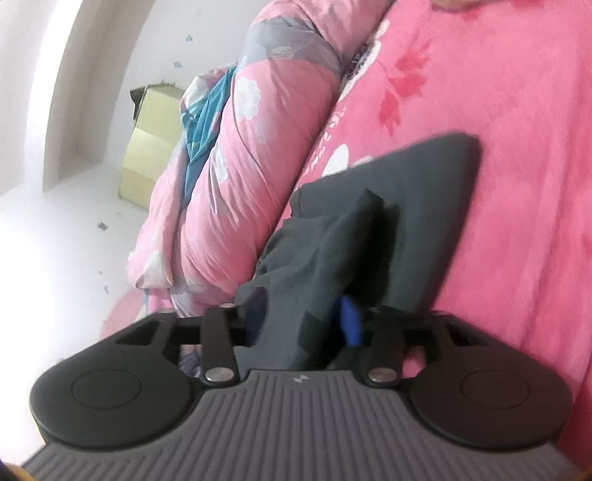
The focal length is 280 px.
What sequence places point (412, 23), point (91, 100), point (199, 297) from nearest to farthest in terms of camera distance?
point (412, 23), point (199, 297), point (91, 100)

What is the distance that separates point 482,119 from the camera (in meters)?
0.132

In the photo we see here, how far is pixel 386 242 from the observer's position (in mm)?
144

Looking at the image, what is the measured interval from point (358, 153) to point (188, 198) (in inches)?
19.72

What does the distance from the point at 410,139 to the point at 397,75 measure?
144 millimetres

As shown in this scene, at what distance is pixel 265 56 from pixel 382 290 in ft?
1.781

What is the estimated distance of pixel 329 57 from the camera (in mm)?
509

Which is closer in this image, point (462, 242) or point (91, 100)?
point (462, 242)

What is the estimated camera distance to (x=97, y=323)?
1.225m

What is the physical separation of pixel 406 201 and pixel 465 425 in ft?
0.392

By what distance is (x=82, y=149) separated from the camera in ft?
7.459

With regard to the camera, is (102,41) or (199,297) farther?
(102,41)

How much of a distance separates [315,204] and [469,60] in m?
0.189

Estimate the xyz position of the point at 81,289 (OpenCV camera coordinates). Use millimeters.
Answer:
(-1409, 374, 1317)

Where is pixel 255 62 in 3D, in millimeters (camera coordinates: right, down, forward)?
(-99, -356, 498)

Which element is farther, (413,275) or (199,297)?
(199,297)

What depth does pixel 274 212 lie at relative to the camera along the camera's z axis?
0.569 metres

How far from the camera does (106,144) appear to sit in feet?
7.477

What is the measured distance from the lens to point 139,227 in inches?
79.06

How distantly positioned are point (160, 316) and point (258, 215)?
1.583 ft

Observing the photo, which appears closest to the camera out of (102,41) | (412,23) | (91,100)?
(412,23)

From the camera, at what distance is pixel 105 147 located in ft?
7.538

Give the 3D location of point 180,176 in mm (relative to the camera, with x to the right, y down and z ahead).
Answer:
(-331, -150, 687)
